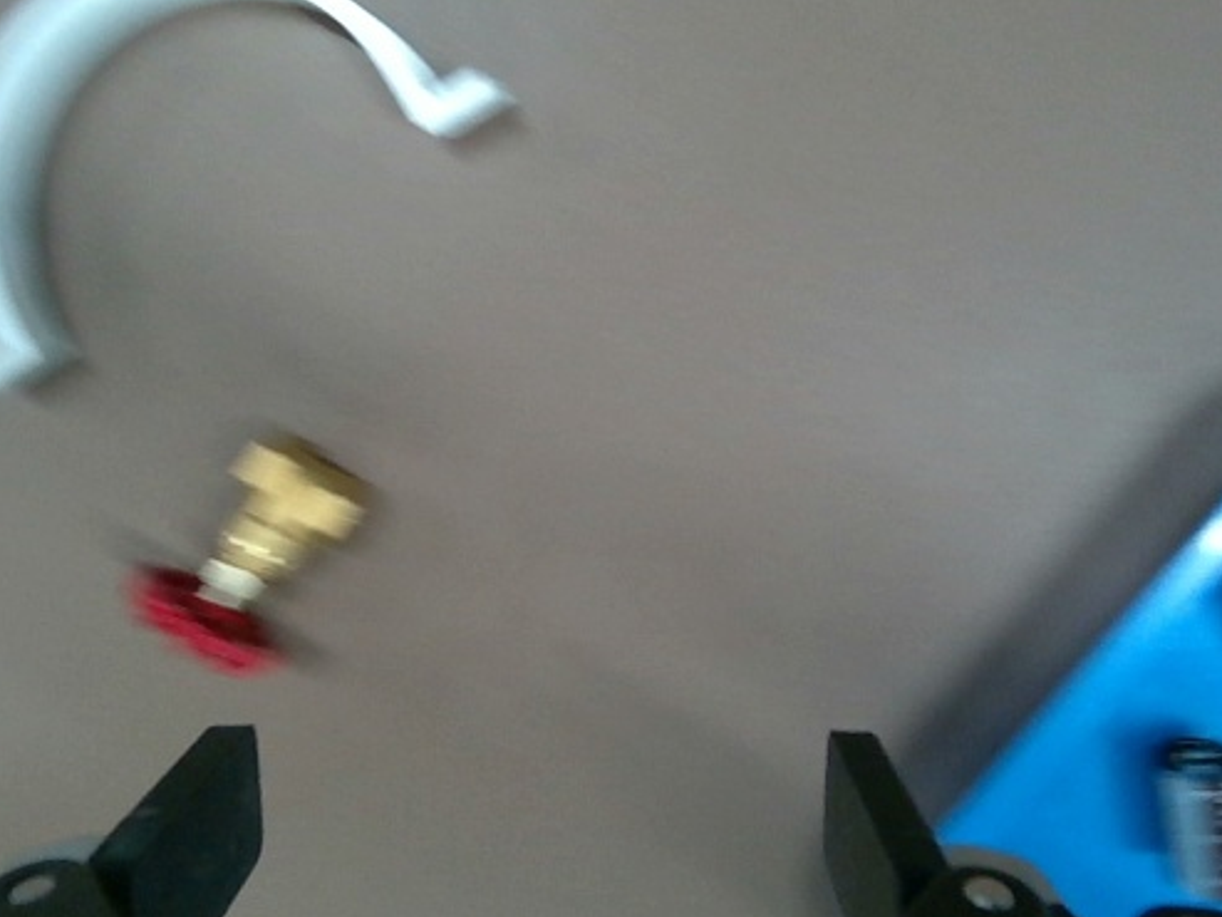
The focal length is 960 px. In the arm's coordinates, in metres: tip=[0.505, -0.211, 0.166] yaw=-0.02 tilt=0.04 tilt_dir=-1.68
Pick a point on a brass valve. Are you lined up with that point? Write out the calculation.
Brass valve: at (273, 534)
Going straight down, the gripper lands at: (575, 534)
Gap right in the picture ≈ -0.097 m
Gap up in the picture ≈ 0.008 m
Picture right, in the arm's axes = (cos(yaw), sin(yaw)) = (cos(-0.02), sin(-0.02)) = (1.000, -0.020)
Picture up, in the arm's axes = (-sin(yaw), cos(yaw)) = (0.020, 1.000)
Move = gap right × picture right + gap up × picture up = -0.097 × (1.000, -0.020) + 0.008 × (0.020, 1.000) = (-0.097, 0.010) m
Goal = tip + move = (0.505, -0.211) + (-0.097, 0.010) = (0.408, -0.201) m
Length of the move = √((-0.097)² + 0.010²) = 0.098 m
Lined up (within 0.02 m)? 0.098 ≥ 0.02, so no
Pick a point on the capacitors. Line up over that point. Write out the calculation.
Capacitors: at (1210, 811)
Going straight down, the gripper lands at: (575, 534)
Gap right in the picture ≈ 0.213 m
Gap up in the picture ≈ -0.094 m
Picture right, in the arm's axes = (cos(yaw), sin(yaw)) = (cos(-0.02), sin(-0.02)) = (1.000, -0.020)
Picture up, in the arm's axes = (-sin(yaw), cos(yaw)) = (0.020, 1.000)
Move = gap right × picture right + gap up × picture up = 0.213 × (1.000, -0.020) + (-0.094) × (0.020, 1.000) = (0.211, -0.098) m
Goal = tip + move = (0.505, -0.211) + (0.211, -0.098) = (0.716, -0.309) m
Length of the move = √(0.211² + (-0.098)²) = 0.233 m
Lined up before moving (within 0.02 m)? 0.233 ≥ 0.02, so no
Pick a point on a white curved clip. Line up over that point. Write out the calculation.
White curved clip: at (16, 117)
Going straight down, the gripper lands at: (575, 534)
Gap right in the picture ≈ -0.177 m
Gap up in the picture ≈ 0.144 m
Picture right, in the arm's axes = (cos(yaw), sin(yaw)) = (cos(-0.02), sin(-0.02)) = (1.000, -0.020)
Picture up, in the arm's axes = (-sin(yaw), cos(yaw)) = (0.020, 1.000)
Move = gap right × picture right + gap up × picture up = -0.177 × (1.000, -0.020) + 0.144 × (0.020, 1.000) = (-0.174, 0.148) m
Goal = tip + move = (0.505, -0.211) + (-0.174, 0.148) = (0.331, -0.063) m
Length of the move = √((-0.174)² + 0.148²) = 0.228 m
Lined up before moving (within 0.02 m)? 0.228 ≥ 0.02, so no
